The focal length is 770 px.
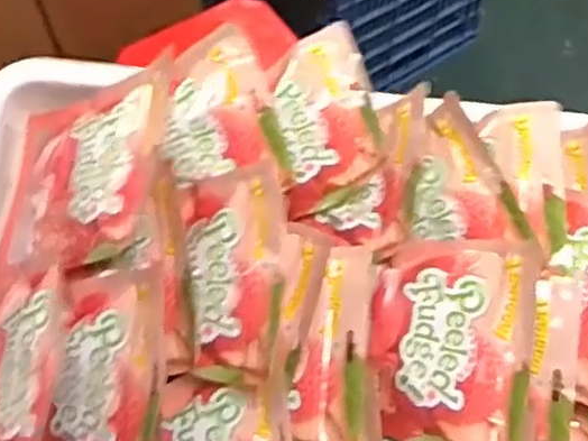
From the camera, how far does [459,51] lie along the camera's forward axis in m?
1.915

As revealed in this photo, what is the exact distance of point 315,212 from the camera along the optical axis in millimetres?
612

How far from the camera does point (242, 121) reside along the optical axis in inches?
25.07

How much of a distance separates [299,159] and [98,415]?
24.3cm

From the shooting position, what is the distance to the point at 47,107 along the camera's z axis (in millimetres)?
699

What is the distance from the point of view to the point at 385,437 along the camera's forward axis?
0.551 meters

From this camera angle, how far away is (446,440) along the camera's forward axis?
0.520m

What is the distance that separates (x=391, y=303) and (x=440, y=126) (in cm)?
14.8

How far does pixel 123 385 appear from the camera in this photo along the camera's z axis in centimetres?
55.8

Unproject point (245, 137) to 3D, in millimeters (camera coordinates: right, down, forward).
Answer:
(-38, -69, 638)

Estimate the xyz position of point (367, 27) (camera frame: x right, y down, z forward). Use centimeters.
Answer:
(16.3, -41.6, 162.5)

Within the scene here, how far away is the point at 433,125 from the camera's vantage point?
0.604m

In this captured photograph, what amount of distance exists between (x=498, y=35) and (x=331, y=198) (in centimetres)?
144.1

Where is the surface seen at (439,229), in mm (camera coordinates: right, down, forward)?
(116, 7, 591)

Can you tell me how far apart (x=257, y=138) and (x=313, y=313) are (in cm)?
15.9

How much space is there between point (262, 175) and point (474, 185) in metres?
0.161

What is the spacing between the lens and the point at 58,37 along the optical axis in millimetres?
1529

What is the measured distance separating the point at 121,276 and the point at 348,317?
171mm
